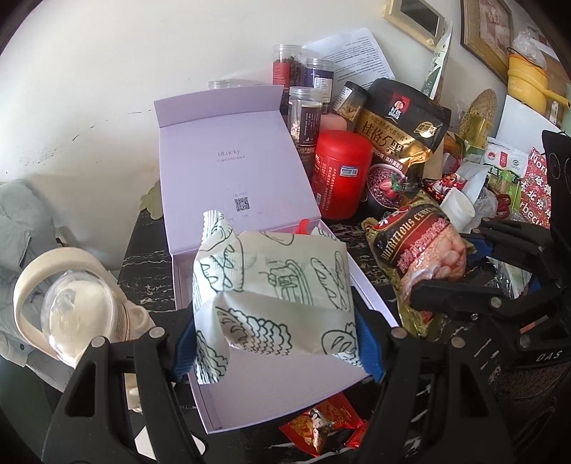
what is distance of the point at x=295, y=174 to the camera
(in cm)
33.8 cm
how far away is the point at x=113, y=330 from the camera in this shot
(in cm)
10.6 cm
At what distance from the camera does the point at x=92, y=215 appear in cm?
51.0 cm
Next: depth of the point at x=155, y=138 minus depth of the point at x=210, y=396. (in cm)
25.3 cm
Distance between the point at x=295, y=174 and the point at x=92, y=215 please
(in cm)
64.5 cm
Would the point at x=185, y=118 be farther from the viewpoint than the point at x=178, y=351? (Y/N)
Y
